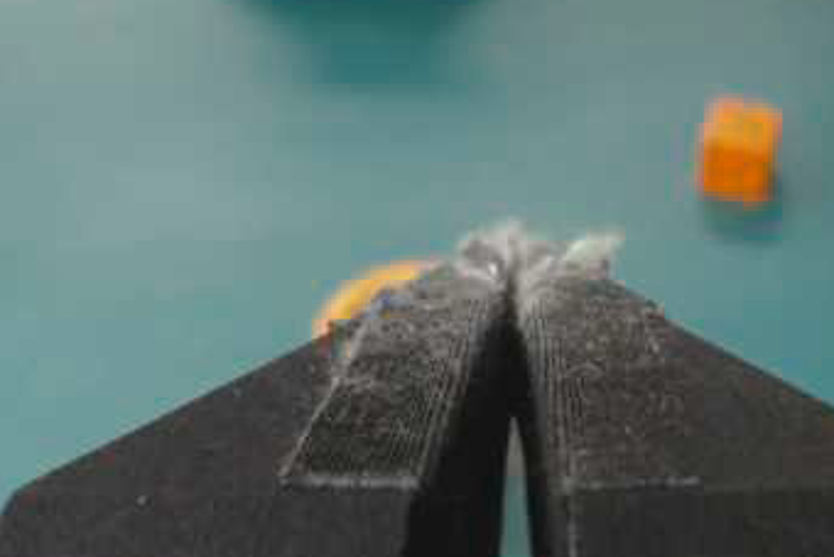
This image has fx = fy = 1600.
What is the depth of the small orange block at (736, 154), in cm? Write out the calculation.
Physical size ≈ 3.4 cm
Edge pixels: (728, 200), (746, 98)
Apparent size = √((746 - 728)² + (200 - 98)²) = 104 px
Depth = focal length × physical size / apparent size = 1600 × 3.4 / 104 = 52.3 cm
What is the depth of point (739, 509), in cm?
8.9
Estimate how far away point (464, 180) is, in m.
0.537
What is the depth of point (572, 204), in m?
0.527
